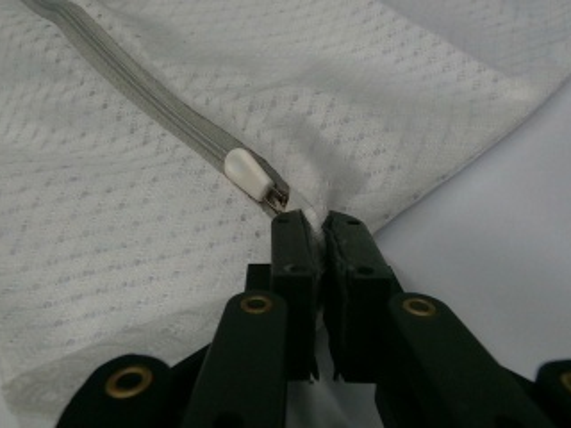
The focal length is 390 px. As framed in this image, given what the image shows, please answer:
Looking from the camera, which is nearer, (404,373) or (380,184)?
(404,373)

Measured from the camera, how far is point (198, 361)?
65mm

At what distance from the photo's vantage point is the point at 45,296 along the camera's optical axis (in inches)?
3.76

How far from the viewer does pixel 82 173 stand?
4.97 inches

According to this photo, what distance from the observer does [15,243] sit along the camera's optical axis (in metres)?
0.107

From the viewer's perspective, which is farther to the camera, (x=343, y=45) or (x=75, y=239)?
(x=343, y=45)

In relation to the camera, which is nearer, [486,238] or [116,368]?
[116,368]

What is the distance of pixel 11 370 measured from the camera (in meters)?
0.085

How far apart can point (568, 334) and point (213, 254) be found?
3.77 inches

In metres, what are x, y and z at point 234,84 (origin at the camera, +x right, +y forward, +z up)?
(-0.019, 0.147, 0.049)

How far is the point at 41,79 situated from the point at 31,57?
1.5cm

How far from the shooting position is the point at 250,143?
12.7 cm

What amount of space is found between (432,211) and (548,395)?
0.058 metres

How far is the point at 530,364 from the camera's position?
0.326 feet

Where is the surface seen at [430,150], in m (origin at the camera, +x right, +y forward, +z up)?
(0.043, 0.115, 0.019)

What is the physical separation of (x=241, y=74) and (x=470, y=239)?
4.08 inches

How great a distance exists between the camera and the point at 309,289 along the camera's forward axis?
0.238 feet
